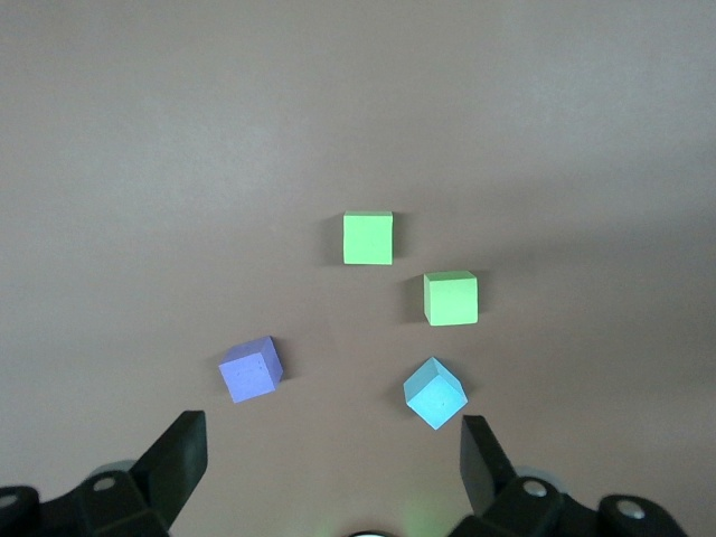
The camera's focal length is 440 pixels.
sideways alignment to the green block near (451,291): right 12.3 centimetres
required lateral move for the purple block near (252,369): left
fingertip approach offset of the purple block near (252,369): 40.4 centimetres
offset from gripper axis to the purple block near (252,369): left 13.6 centimetres; down 10.2 centimetres
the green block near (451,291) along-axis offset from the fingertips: 38.7 centimetres
